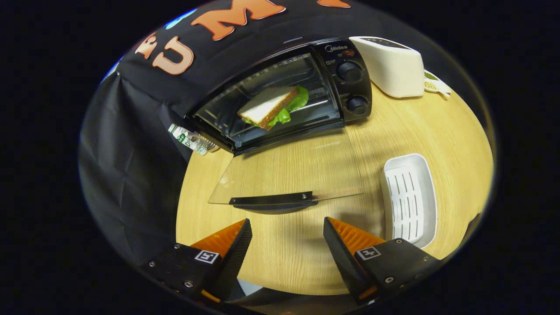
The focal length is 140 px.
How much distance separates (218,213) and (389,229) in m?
0.347

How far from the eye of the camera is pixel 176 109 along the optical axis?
0.711 m

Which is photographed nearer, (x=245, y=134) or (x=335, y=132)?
(x=335, y=132)

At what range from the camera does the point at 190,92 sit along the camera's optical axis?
0.625 m

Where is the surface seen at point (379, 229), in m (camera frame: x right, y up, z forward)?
(0.133, -0.107, 0.146)

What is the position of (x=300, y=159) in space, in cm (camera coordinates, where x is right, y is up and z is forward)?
(3.0, 0.8, 25.8)

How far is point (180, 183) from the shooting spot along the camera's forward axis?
2.434ft

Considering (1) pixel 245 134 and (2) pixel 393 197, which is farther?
(1) pixel 245 134

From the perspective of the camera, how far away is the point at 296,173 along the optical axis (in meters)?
0.250

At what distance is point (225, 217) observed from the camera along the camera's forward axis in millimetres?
290

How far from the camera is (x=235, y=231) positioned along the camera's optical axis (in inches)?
4.49

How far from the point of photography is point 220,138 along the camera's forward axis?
0.286 meters

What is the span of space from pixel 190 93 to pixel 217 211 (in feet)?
2.657

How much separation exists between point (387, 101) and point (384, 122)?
8.0 cm

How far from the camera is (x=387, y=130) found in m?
0.199

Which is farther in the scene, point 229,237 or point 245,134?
point 245,134

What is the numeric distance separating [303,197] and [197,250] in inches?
4.79

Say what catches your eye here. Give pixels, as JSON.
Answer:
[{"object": "black toaster oven", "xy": [280, 94]}, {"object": "glass door", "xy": [288, 168]}]
